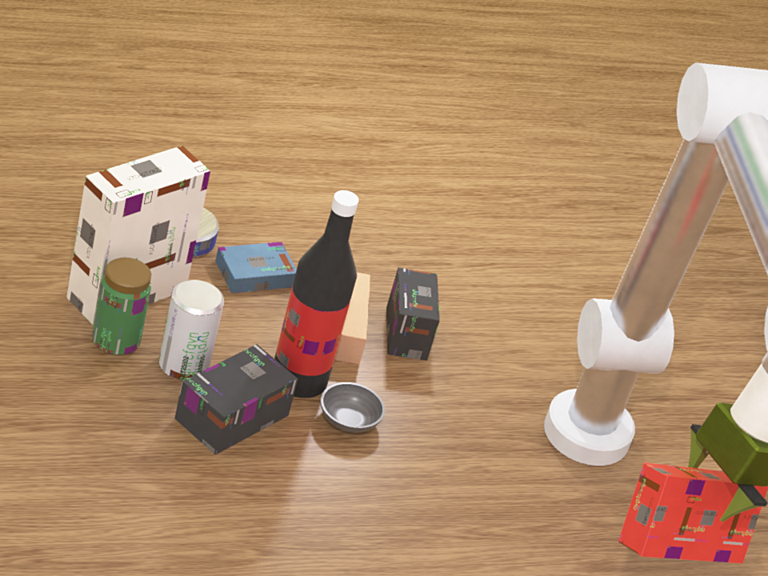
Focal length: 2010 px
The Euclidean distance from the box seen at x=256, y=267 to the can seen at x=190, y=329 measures 0.25 m.
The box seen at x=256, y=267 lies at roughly 2.75 m from the camera.
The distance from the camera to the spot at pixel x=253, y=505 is 2.44 m.
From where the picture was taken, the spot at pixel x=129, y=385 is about 2.56 m away.
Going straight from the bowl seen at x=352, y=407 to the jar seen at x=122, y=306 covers 0.33 m.
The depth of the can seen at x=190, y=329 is 2.52 m.
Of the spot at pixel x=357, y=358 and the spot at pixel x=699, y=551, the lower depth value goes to the spot at pixel x=699, y=551.
